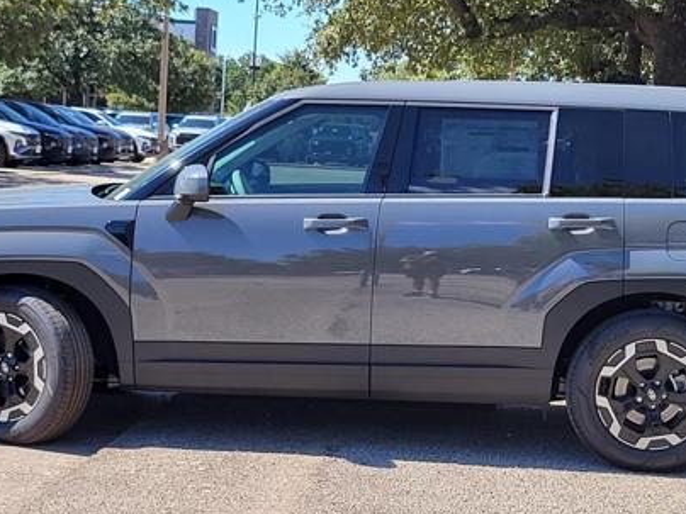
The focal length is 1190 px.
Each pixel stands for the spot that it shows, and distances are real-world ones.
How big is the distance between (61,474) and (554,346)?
2.45m

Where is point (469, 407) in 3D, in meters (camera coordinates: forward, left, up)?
(7.17, -0.77, -0.91)

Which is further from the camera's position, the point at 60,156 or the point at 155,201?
the point at 60,156

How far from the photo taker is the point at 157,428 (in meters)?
6.44

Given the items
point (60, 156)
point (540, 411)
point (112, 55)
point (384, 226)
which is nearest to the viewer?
point (384, 226)

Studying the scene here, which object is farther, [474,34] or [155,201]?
[474,34]

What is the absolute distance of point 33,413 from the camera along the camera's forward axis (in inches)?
234

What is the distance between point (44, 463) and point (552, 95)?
122 inches

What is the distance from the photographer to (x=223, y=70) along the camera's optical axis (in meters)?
78.3

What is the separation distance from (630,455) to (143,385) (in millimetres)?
2461

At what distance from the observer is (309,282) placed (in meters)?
5.85

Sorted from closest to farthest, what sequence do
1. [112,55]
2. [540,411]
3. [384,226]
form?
[384,226]
[540,411]
[112,55]

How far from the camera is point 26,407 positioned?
599cm

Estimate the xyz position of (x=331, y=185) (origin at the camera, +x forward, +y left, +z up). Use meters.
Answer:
(6.00, 0.06, 0.36)

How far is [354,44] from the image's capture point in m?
21.0

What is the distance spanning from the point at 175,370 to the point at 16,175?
72.7 ft

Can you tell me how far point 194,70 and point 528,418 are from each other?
7518 cm

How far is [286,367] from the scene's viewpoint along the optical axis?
5.92m

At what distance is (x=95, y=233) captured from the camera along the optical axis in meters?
5.97

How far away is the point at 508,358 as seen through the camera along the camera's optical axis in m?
5.84

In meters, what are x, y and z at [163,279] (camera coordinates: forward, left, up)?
(5.92, 0.89, -0.11)

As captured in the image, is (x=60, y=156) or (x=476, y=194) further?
(x=60, y=156)

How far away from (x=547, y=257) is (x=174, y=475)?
2074 millimetres
